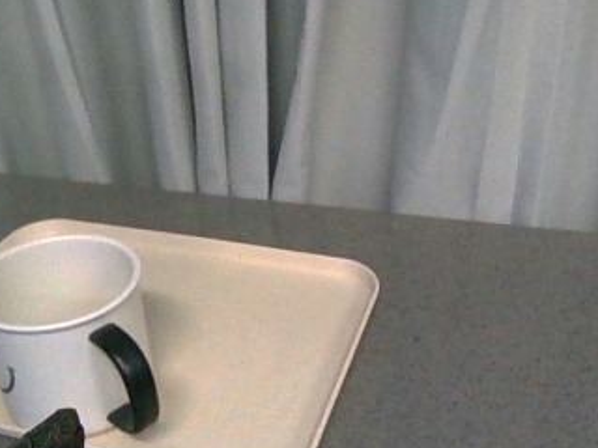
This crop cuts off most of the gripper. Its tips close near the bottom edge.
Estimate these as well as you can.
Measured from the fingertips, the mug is 39.9 cm away.
